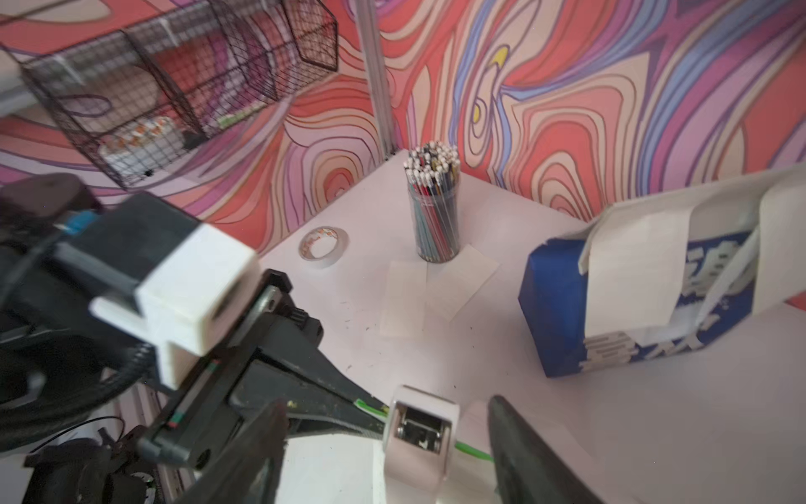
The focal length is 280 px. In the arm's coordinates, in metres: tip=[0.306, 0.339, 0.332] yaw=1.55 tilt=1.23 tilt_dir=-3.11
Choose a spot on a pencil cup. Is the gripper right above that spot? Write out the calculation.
Pencil cup: at (435, 216)
Where the gripper would land: (401, 435)
Gap right in the image ~ 0.042 m
Gap up in the image ~ 0.318 m
Image right, in the arm's axes = (cos(yaw), sin(yaw)) = (cos(1.55), sin(1.55)) = (0.021, 1.000)
Image up, in the arm's axes = (-sin(yaw), cos(yaw)) = (-1.000, 0.021)
Move = gap right * image right + gap up * image up = 0.042 * (0.021, 1.000) + 0.318 * (-1.000, 0.021) = (-0.317, 0.049) m
New position = tip + move = (0.306, 0.339) + (-0.317, 0.049) = (-0.011, 0.388) m
Length of the move = sqrt((-0.317)**2 + 0.049**2) = 0.321 m
Lined up (within 0.02 m)? 0.321 >= 0.02, so no
